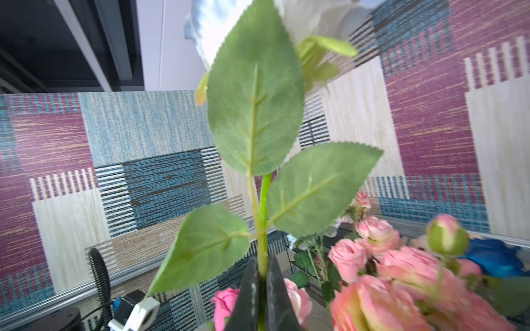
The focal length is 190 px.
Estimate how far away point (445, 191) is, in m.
0.431
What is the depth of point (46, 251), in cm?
50.8
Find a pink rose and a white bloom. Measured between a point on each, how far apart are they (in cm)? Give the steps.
Pink rose: pixel (348, 255), depth ≈ 28.8 cm
White bloom: pixel (212, 17), depth ≈ 8.6 cm
Gap in the image plane ≈ 25.2 cm
Depth gap = 28.8 - 8.6 = 20.2 cm
Total distance = √(gap in the image plane² + depth gap²) = √(25.2² + 20.2²) = 32.3 cm
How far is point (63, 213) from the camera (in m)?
0.530
